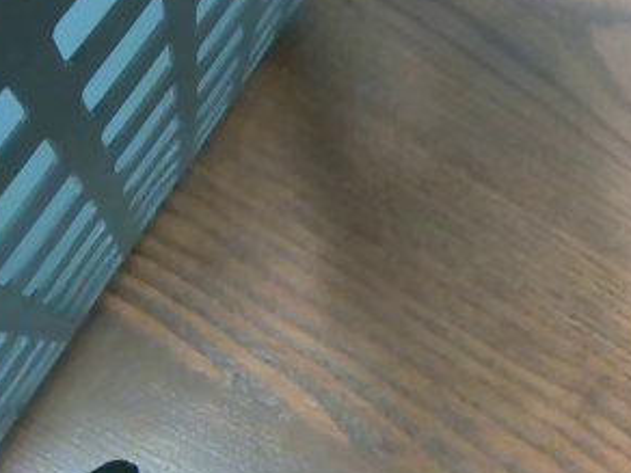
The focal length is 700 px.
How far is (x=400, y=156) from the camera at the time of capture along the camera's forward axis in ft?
1.15

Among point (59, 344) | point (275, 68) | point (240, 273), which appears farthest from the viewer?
point (275, 68)

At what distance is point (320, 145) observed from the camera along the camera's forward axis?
1.138ft

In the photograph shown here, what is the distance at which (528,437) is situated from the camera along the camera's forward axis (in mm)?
321

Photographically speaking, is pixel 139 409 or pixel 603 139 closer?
pixel 139 409

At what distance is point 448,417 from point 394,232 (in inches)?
3.61

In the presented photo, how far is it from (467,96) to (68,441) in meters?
0.25

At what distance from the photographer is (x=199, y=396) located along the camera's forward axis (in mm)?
315

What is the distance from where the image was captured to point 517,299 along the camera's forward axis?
336mm

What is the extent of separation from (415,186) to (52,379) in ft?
0.60

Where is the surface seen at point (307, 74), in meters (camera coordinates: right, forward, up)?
(-0.002, 0.355, 0.080)

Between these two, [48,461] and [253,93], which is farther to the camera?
[253,93]

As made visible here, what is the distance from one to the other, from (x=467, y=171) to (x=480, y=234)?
33 mm

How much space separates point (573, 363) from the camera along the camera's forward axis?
13.03 inches

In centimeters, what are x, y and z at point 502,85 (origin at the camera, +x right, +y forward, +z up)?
(9.9, 36.3, 8.0)

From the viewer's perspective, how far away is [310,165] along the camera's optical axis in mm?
344

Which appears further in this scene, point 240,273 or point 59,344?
point 240,273

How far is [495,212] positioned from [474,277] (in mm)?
36

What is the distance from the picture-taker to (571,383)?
32.8 centimetres

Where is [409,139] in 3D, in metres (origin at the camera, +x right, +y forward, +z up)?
(0.048, 0.351, 0.049)

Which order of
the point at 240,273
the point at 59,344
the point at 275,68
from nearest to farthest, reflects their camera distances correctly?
the point at 59,344
the point at 240,273
the point at 275,68

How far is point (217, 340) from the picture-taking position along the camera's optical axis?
32.1 centimetres

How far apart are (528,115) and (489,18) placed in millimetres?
58
